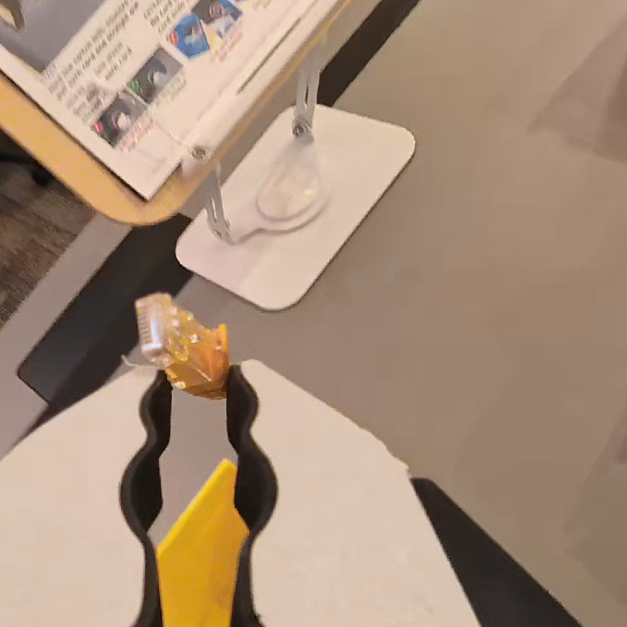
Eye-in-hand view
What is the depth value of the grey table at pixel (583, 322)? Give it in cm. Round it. 52 cm
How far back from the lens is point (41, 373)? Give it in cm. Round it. 64 cm
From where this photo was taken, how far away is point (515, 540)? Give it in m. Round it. 0.44 m
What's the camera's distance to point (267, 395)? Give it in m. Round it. 0.11 m
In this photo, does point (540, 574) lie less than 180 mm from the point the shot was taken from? No
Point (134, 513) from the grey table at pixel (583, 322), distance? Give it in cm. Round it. 49 cm
